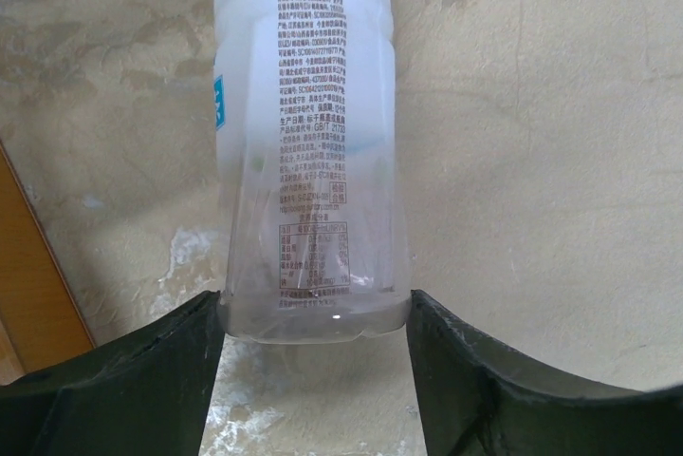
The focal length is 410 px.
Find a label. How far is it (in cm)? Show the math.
Pixel: (311, 21)
Edge pixels: (280, 153), (345, 152)
Apparent size = √((345 - 280)² + (153 - 152)²) = 65 px
Real size ≈ 1.8 cm
Depth = focal length × real size / apparent size = 410 × 1.8 / 65 = 11.4 cm
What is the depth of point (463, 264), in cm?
17.4
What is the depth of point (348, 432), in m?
0.167
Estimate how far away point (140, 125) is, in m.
0.177
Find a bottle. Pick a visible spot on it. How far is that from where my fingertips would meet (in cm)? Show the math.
Where the fingertips would meet: at (315, 298), depth ≈ 14.8 cm
Bottle: at (317, 289), depth ≈ 11.0 cm
Forward = object depth - fingertip depth = 11.0 - 14.8 = -3.8 cm
Right of the fingertips ≈ 0.2 cm
Down from the fingertips ≈ -0.9 cm
Total distance = √(forward² + right² + down²) = √((-3.8)² + 0.2² + (-0.9)²) = 3.9 cm
